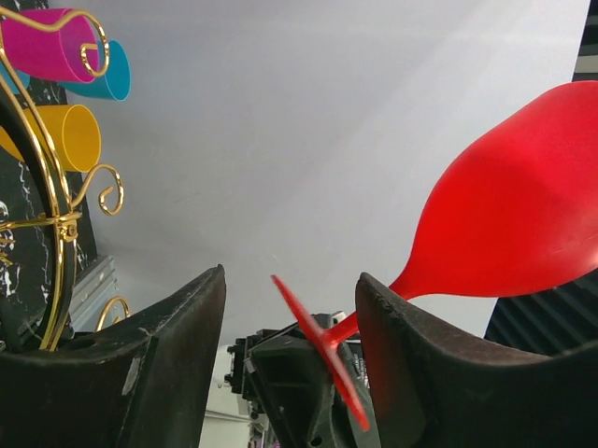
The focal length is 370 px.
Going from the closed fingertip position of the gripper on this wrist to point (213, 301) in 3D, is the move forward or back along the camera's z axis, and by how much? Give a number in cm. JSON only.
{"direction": "back", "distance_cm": 2.4}

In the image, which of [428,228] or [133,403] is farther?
[428,228]

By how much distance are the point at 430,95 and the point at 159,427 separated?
2.424 feet

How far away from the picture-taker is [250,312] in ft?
2.99

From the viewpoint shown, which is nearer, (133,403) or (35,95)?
(133,403)

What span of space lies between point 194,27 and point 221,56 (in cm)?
6.9

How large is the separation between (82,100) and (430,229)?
77.6 cm

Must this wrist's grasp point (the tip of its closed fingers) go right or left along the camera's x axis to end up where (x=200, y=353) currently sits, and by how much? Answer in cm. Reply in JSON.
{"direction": "left", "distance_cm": 2.6}

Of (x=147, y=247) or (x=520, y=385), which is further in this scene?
(x=147, y=247)

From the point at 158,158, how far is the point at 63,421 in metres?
0.77

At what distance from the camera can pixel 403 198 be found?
772 millimetres

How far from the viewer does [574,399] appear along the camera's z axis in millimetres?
36

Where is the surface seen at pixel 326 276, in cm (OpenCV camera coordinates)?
(8.0, 11.8, 85.9)

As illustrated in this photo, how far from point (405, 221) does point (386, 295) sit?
71.9 cm

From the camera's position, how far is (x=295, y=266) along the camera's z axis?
33.56 inches

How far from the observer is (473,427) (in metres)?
0.06

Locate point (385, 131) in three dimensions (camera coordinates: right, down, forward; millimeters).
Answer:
(184, -188, 720)

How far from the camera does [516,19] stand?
637mm

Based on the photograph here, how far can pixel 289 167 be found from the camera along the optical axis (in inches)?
29.93

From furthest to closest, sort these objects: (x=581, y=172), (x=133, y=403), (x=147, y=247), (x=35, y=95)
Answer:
(x=147, y=247) → (x=35, y=95) → (x=581, y=172) → (x=133, y=403)

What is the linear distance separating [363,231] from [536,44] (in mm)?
469

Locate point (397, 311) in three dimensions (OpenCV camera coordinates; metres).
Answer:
(0.027, 0.022, 0.094)

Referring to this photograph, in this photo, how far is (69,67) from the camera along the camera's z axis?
43.1 cm

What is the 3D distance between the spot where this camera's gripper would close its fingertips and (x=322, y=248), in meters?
0.69

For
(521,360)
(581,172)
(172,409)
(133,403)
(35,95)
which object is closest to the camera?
(521,360)

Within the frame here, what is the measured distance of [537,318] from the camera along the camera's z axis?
2.64 meters

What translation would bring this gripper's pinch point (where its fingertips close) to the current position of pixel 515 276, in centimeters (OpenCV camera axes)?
(9.5, 0.2, 0.3)
